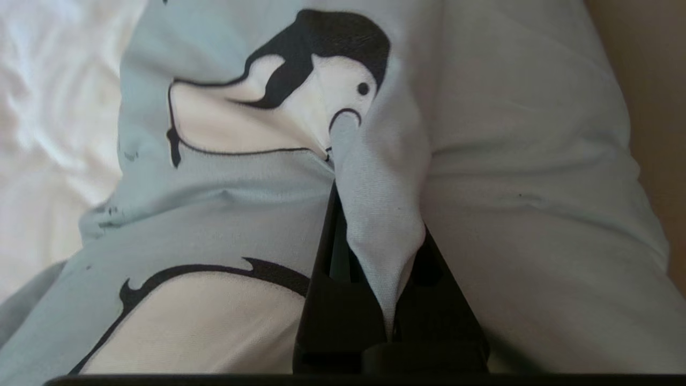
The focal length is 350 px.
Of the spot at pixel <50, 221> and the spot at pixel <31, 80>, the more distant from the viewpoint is the spot at pixel <31, 80>.
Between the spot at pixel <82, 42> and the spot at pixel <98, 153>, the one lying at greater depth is the spot at pixel <82, 42>.
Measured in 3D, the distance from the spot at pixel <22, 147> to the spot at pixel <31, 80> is 8.9cm.
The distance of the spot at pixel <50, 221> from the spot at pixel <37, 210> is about 1.8cm.
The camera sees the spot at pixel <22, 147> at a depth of 32.8cm.
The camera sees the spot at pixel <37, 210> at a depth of 29.8cm.
